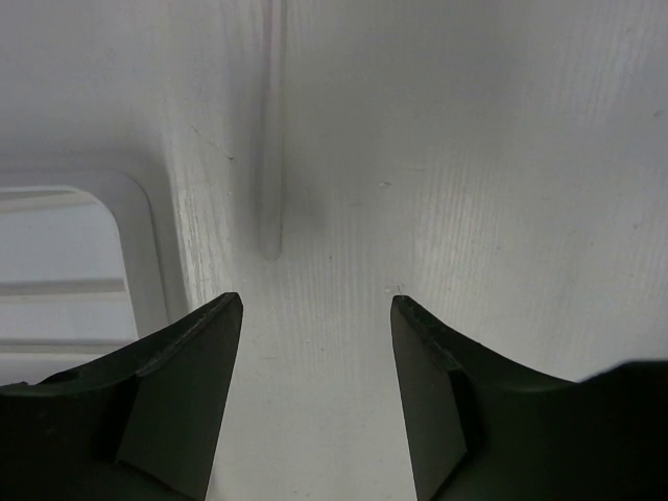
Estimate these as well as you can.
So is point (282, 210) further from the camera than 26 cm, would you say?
no
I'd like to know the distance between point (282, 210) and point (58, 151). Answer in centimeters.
9.2 cm
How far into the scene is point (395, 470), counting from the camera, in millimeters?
251 mm
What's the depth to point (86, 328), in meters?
0.189 m
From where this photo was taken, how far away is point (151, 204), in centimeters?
17.4 cm
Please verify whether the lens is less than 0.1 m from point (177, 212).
no
